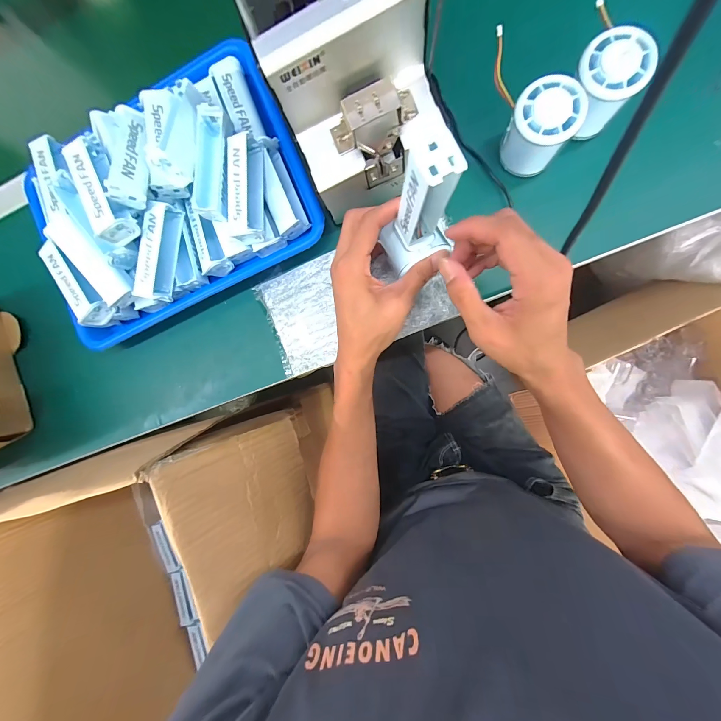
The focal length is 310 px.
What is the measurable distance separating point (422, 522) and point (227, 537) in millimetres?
211

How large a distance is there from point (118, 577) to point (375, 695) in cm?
54.7

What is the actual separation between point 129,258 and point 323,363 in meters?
0.247

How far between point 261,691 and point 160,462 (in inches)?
7.79

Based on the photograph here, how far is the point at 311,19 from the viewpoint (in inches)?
8.05

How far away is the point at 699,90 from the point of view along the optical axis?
39.4 cm

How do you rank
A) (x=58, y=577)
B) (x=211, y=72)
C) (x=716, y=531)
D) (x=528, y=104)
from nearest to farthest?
(x=528, y=104), (x=211, y=72), (x=58, y=577), (x=716, y=531)

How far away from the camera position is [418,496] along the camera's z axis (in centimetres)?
41.5

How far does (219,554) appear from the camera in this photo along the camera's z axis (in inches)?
11.57

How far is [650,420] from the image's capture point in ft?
2.272

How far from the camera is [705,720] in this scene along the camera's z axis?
5.98 inches

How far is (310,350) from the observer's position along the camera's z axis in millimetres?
357

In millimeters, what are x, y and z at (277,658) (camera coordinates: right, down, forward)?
(-58, 208, 214)

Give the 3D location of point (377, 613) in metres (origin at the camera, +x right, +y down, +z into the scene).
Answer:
(0.013, 0.192, 0.232)

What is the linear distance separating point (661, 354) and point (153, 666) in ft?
3.924

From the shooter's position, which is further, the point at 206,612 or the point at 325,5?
the point at 206,612

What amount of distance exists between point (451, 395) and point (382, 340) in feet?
0.829

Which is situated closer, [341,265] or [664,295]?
[341,265]

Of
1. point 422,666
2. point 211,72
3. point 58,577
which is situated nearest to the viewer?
point 422,666

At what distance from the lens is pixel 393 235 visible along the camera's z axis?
290 mm

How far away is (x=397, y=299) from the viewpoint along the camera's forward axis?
0.270 m

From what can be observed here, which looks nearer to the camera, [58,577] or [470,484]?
[470,484]

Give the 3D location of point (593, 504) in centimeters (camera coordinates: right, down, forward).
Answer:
(23.7, 14.6, 31.1)
